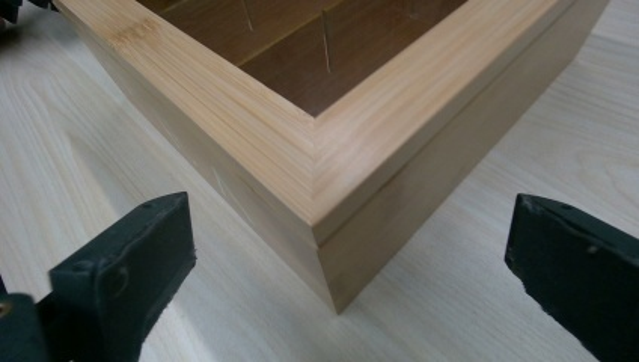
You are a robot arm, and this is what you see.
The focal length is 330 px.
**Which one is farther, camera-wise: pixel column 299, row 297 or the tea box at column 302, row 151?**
pixel column 299, row 297

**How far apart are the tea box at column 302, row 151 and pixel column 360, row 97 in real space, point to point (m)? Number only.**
0.024

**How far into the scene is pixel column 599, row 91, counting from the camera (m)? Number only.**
0.200

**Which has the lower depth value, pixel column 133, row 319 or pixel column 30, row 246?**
pixel column 133, row 319

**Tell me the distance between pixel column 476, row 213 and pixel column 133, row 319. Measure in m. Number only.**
0.153

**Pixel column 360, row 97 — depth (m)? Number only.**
0.093

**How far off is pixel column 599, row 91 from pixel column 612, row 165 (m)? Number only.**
0.058

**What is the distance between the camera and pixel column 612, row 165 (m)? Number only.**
0.170

